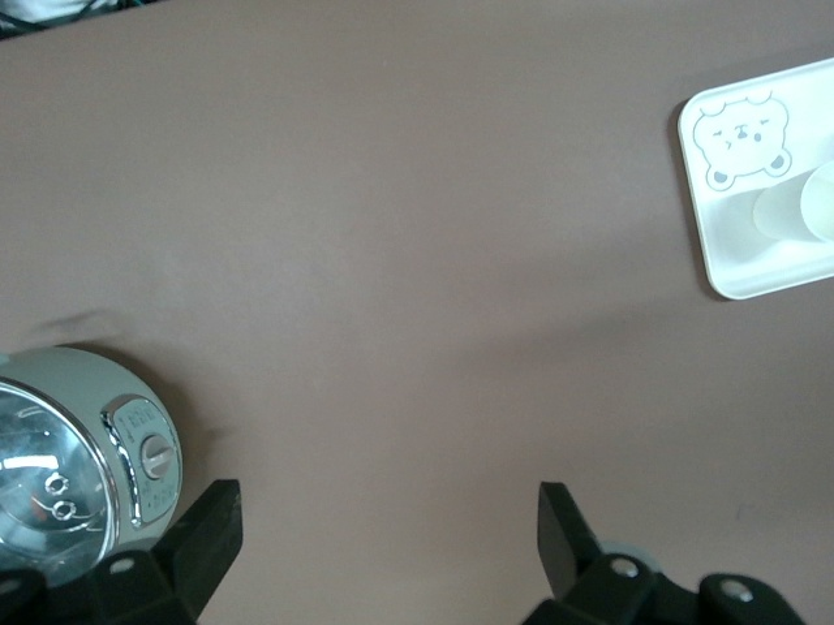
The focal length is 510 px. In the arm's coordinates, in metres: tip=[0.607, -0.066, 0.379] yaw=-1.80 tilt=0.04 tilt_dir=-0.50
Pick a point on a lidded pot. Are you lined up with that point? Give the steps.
Lidded pot: pixel (65, 456)
Spot straight below the gripper: (408, 357)
Error right in the image ≈ -0.322 m
Error up in the image ≈ -0.075 m
Image right, in the arm's axes = (cos(yaw), sin(yaw)) = (cos(-1.80), sin(-1.80)) = (-0.227, -0.974)
Image up, in the arm's axes = (-sin(yaw), cos(yaw)) = (0.974, -0.227)
Move = error right × image right + error up × image up = -0.322 × (-0.227, -0.974) + (-0.075) × (0.974, -0.227) = (0.000, 0.331) m
New position = tip + move = (0.607, -0.066) + (0.000, 0.331) = (0.607, 0.265) m
Length of the move = √(0.000² + 0.331²) = 0.331 m
Lined up (within 0.02 m)? 0.331 ≥ 0.02, so no
